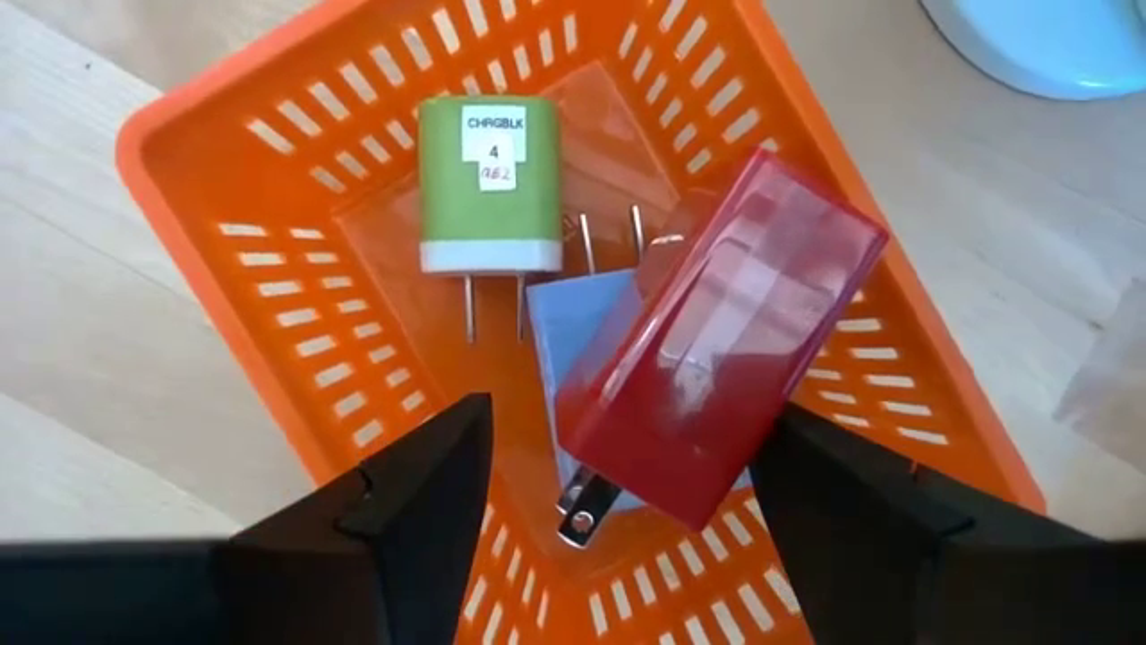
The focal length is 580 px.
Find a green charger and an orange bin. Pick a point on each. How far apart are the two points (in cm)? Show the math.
Green charger: at (478, 187), depth ~ 12.4 cm
Orange bin: at (217, 126), depth ~ 10.7 cm
Difference across the image ~ 4.7 cm
Depth difference = 12.4 - 10.7 = 1.7 cm
Straight-line distance = sqrt(difference across the image**2 + depth difference**2) = sqrt(4.7**2 + 1.7**2) = 5.0 cm
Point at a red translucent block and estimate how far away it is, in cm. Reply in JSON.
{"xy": [717, 341], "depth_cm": 8.7}
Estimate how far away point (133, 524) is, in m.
0.16
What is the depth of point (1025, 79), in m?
0.16
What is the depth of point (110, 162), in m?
0.16
